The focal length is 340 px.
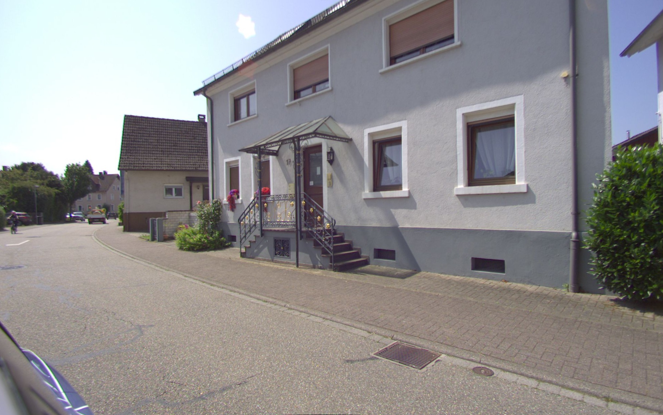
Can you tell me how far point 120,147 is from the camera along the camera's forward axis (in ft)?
85.6

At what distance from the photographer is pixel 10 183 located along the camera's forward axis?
49762 mm

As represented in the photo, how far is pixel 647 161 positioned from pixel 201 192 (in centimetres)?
2701

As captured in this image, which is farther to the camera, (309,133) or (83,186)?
(83,186)

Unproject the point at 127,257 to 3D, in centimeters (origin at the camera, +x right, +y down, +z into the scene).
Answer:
(-688, 170, 1191)

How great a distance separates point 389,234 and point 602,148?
13.2 feet

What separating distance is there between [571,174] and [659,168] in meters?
1.09

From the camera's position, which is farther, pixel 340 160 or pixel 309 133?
pixel 340 160

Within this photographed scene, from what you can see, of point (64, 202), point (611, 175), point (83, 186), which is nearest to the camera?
point (611, 175)

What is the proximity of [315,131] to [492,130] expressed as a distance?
3642 mm

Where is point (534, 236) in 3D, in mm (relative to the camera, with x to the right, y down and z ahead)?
(3484, 496, 5767)

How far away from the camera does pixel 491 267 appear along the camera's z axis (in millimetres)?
6412

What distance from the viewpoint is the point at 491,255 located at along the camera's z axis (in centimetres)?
622

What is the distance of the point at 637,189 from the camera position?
4.51 meters

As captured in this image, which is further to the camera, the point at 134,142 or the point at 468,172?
the point at 134,142

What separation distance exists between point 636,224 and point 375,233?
14.9 ft

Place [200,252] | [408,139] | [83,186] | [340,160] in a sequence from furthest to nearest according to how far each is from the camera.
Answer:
[83,186] > [200,252] > [340,160] > [408,139]

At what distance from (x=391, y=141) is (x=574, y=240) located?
4157mm

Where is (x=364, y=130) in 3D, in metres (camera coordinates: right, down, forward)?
(0.92, -1.77, 8.30)

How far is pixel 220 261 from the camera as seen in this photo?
977 centimetres

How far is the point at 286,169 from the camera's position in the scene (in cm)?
1036

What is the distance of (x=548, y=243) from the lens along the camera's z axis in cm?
558

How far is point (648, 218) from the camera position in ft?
14.4
